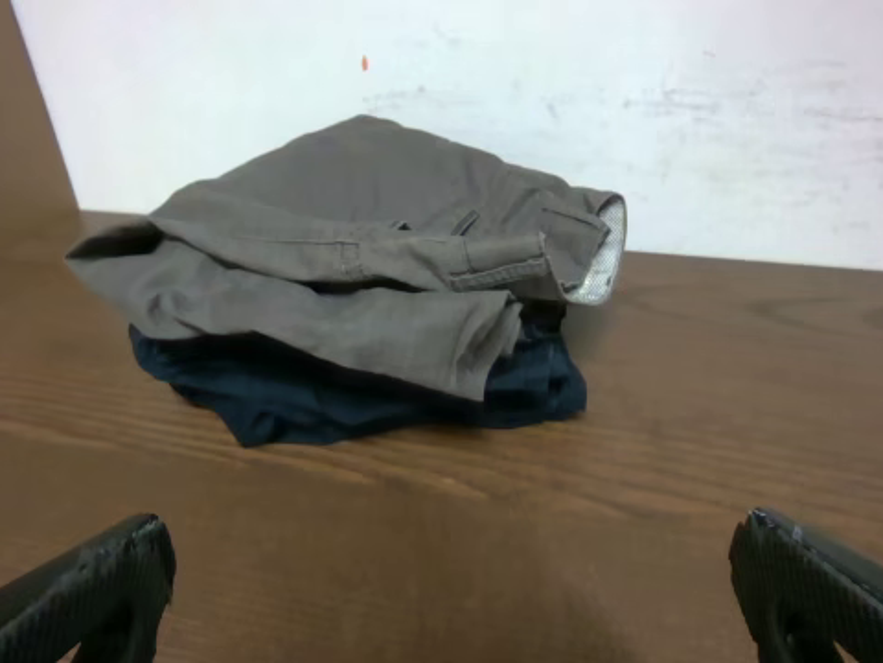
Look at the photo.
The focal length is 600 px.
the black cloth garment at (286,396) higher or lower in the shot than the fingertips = higher
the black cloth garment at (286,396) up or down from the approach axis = down
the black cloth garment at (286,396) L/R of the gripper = left
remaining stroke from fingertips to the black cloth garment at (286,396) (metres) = 0.219
